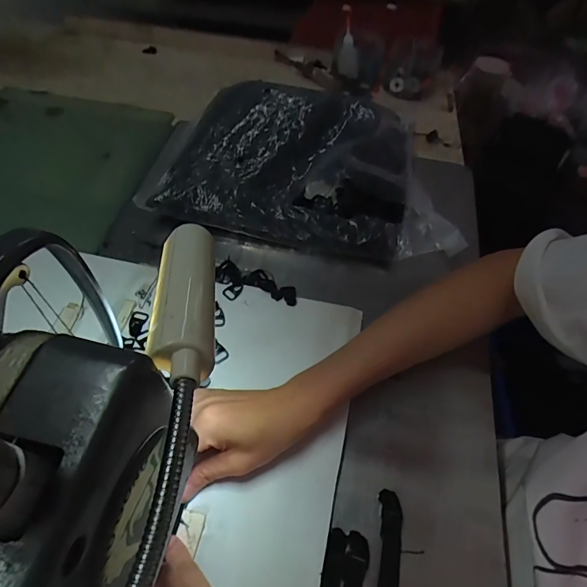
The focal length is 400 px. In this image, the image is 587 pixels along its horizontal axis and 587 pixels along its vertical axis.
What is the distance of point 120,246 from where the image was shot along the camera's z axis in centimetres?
43.1

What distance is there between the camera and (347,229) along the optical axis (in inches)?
16.59

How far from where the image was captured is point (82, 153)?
507 mm

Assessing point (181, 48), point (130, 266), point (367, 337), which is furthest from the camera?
point (181, 48)

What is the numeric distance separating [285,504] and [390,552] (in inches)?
3.23

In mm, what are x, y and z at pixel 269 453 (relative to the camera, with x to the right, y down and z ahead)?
(-17, 117, 291)

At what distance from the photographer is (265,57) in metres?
0.659

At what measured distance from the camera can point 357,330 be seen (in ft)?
1.268

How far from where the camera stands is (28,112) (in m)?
0.553

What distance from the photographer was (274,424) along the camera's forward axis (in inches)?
11.40

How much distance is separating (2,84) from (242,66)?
36.1 centimetres

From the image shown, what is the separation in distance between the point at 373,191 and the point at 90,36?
61.3 centimetres

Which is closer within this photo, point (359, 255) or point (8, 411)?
point (8, 411)

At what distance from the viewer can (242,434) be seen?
0.280 m

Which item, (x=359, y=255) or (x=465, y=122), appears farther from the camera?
(x=465, y=122)

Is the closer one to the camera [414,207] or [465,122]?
[414,207]

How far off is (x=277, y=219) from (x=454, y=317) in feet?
0.671

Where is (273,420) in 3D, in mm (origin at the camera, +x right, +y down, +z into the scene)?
(-15, 93, 290)

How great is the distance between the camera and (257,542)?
0.935ft

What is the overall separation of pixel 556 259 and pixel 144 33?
2.410 ft

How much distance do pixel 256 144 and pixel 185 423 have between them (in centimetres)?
40.6

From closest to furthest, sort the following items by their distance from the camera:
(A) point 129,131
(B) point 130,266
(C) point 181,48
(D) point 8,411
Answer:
(D) point 8,411, (B) point 130,266, (A) point 129,131, (C) point 181,48

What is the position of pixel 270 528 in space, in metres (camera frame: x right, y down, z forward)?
(-0.016, 0.171, 0.290)
